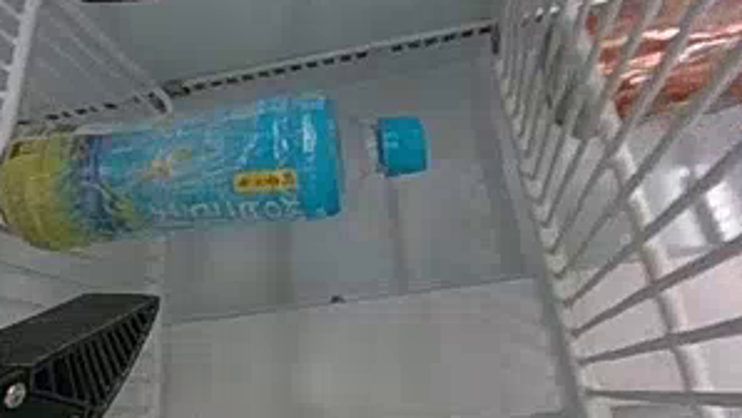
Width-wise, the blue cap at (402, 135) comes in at 2.3 centimetres.
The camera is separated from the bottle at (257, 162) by 24.6 centimetres.
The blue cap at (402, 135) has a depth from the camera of 26.2 centimetres.
